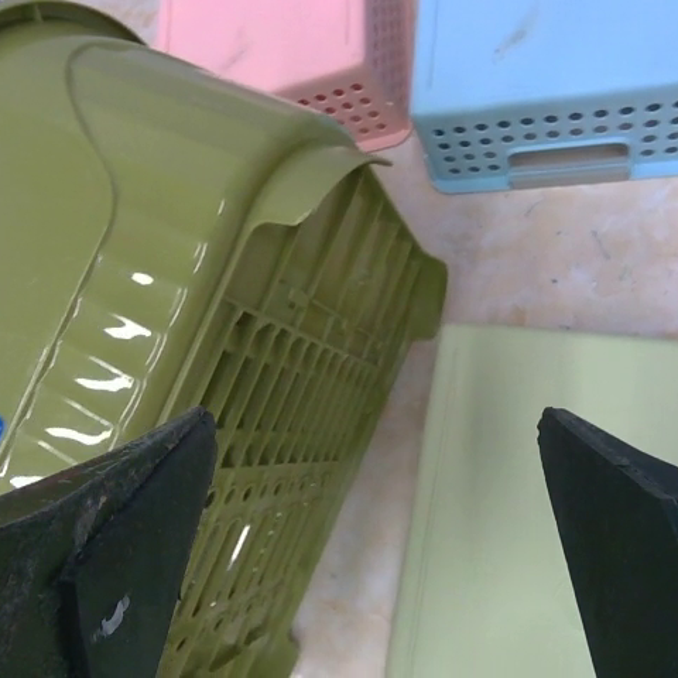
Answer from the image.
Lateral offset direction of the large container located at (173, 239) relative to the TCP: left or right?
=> left
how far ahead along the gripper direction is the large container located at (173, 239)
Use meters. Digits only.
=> 0.064
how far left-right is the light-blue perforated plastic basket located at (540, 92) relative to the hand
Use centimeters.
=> right 9.1
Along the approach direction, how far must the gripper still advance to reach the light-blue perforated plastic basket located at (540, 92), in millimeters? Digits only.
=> 244
